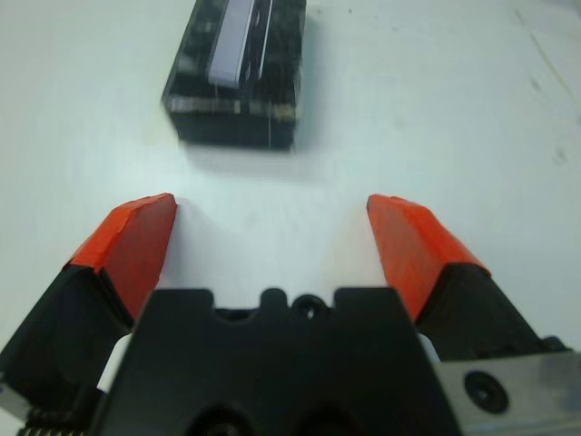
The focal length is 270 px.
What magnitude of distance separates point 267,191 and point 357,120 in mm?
67

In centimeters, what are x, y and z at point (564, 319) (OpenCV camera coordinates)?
(12.5, 3.9, 11.3)

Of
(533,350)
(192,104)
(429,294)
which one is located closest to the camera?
(533,350)

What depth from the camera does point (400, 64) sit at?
0.555 feet

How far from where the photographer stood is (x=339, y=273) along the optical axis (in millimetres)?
116

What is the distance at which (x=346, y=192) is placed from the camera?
0.440 feet

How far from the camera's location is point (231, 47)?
0.434 ft

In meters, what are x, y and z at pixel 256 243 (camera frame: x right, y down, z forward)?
(-0.007, 0.007, 0.121)

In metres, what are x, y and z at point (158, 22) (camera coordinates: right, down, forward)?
(-0.074, -0.133, 0.174)

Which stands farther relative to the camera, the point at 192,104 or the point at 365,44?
the point at 365,44

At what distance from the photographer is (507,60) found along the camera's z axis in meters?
0.176

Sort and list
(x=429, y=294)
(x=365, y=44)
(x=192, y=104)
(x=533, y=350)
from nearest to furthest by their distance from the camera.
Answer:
(x=533, y=350) → (x=429, y=294) → (x=192, y=104) → (x=365, y=44)

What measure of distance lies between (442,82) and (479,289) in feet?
0.499

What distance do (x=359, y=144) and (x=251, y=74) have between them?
65mm

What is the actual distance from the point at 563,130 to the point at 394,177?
0.383 ft

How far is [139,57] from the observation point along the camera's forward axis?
0.162 m

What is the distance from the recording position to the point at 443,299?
7.7 centimetres

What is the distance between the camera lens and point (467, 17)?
192 millimetres

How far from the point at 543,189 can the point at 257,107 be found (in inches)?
6.01

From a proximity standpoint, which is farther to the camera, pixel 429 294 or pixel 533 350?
pixel 429 294

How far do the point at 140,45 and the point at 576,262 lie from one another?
0.262m

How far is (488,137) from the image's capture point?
151mm

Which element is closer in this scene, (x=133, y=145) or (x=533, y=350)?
(x=533, y=350)
